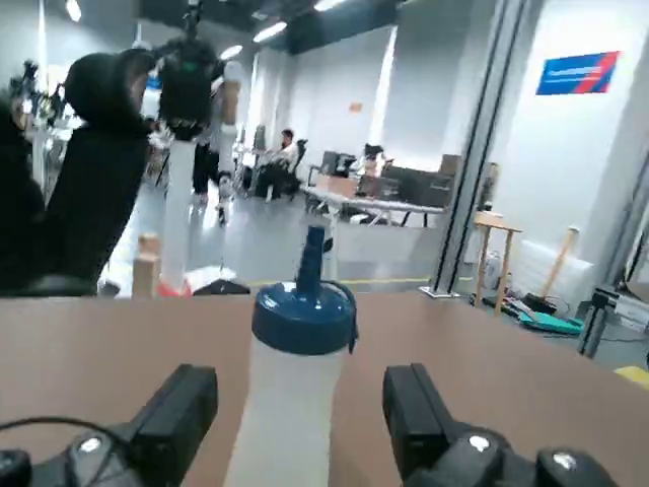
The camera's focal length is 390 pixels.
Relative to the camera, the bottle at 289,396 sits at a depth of 19.7 cm.
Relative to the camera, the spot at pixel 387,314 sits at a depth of 62.3 cm.
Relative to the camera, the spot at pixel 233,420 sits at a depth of 33.2 cm.
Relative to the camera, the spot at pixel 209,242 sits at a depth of 362.2 cm.
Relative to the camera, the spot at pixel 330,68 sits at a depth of 610.8 cm.
